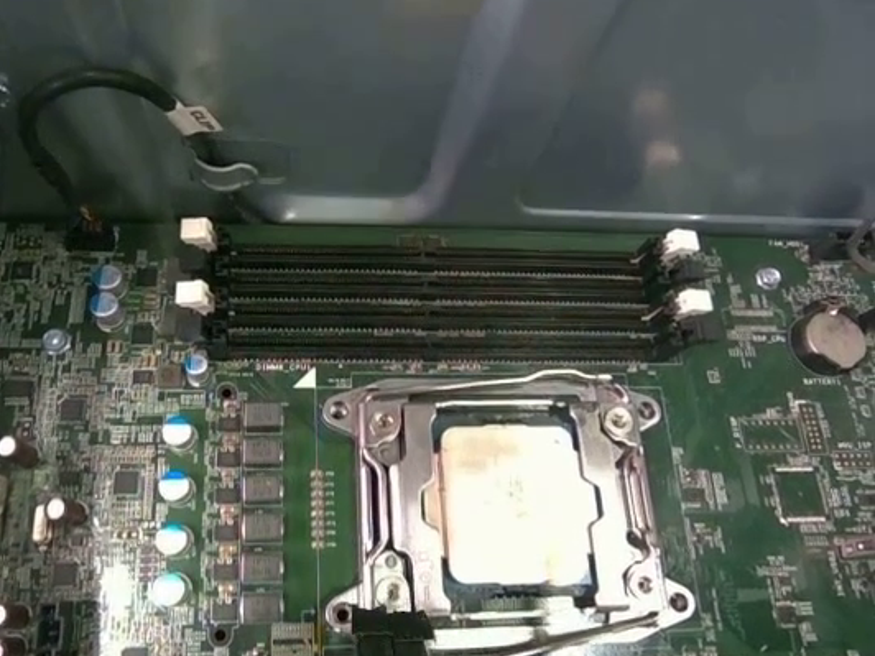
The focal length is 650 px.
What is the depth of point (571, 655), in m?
0.177
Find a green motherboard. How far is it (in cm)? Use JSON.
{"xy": [73, 400], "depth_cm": 18.8}
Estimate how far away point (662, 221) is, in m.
0.217
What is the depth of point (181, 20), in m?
0.144
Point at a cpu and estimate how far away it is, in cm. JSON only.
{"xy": [513, 495], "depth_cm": 18.2}
